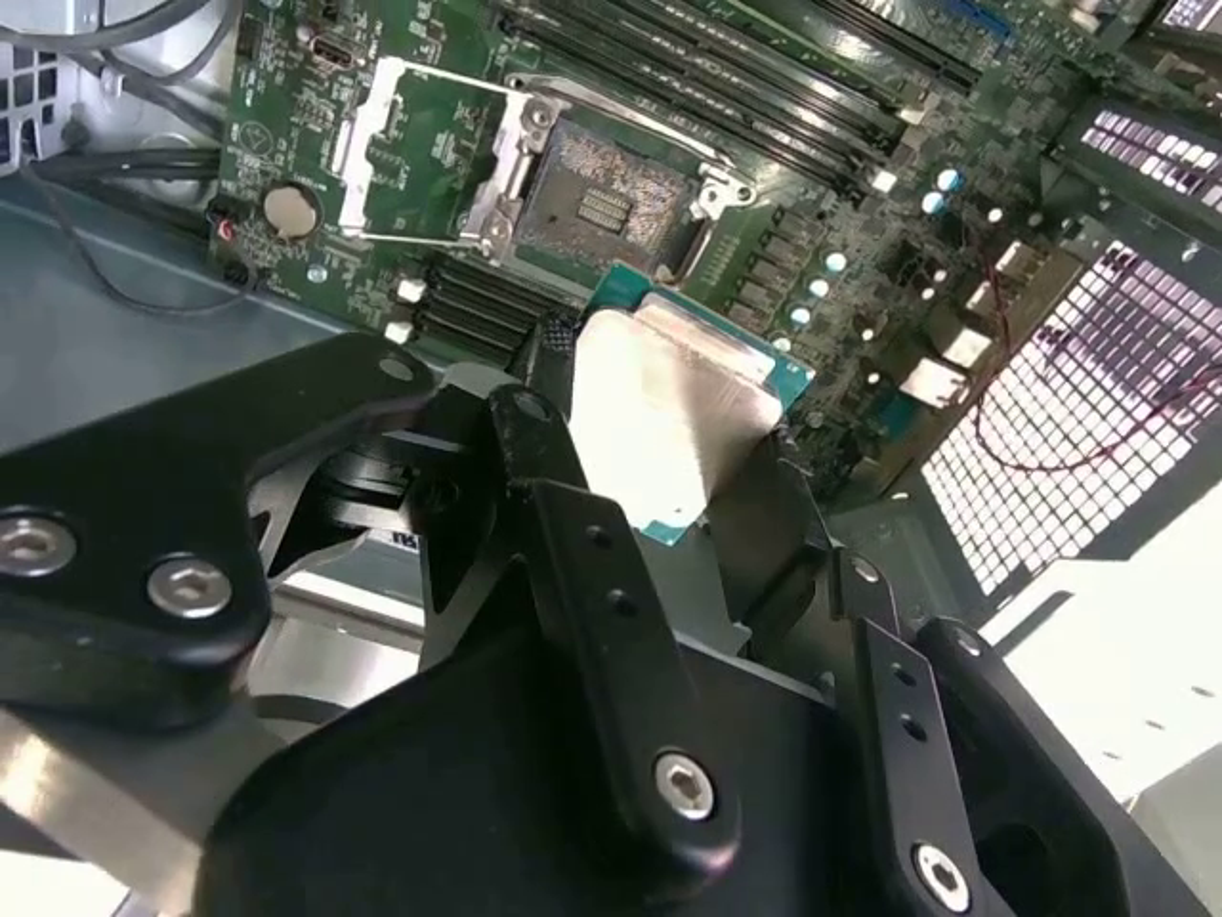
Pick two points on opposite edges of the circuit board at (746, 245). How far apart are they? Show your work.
Real size ≈ 33.2 cm
Endpoints: (216, 245), (1049, 245)
Size in pixels = 1049 - 216 = 833 px
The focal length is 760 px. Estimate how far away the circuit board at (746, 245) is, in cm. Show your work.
Distance = focal length × real size / size in pixels = 760 × 33.2 / 833 = 30.3 cm
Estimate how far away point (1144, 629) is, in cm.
45.3
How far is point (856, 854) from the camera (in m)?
0.068
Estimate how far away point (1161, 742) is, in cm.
52.0
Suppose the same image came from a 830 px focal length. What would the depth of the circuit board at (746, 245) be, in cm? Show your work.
Distance = focal length × real size / size in pixels = 830 × 33.2 / 833 = 33.1 cm
